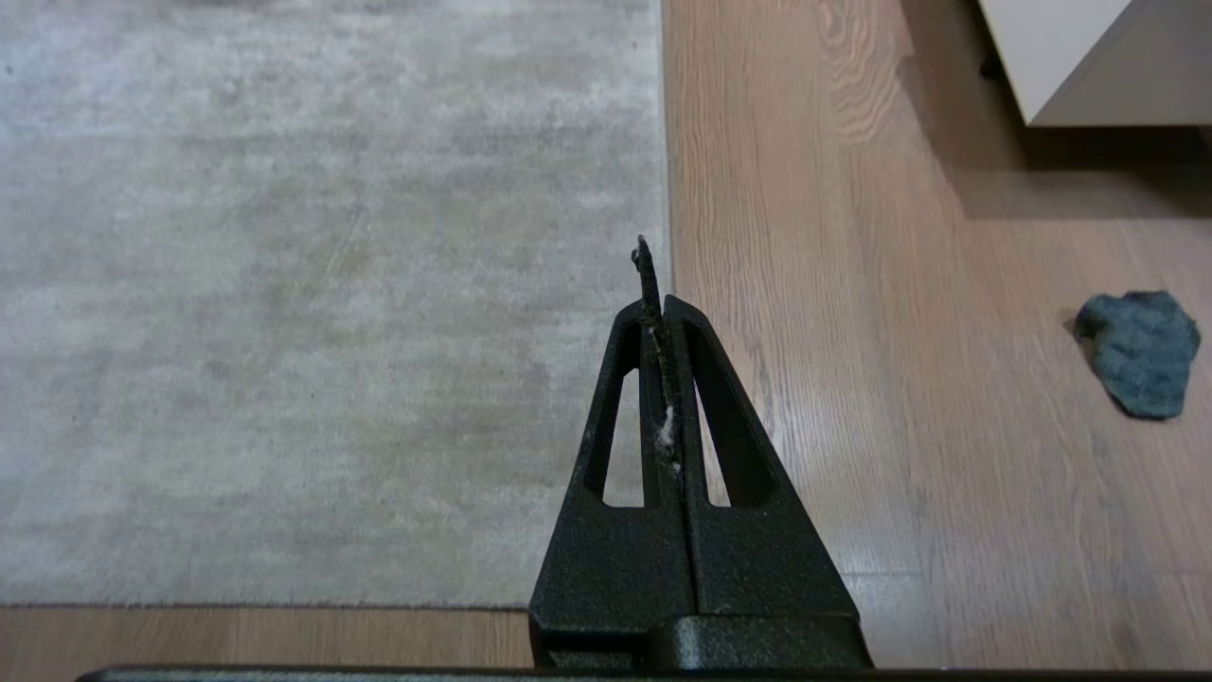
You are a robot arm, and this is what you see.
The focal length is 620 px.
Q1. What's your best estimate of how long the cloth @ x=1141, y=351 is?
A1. around 161 mm

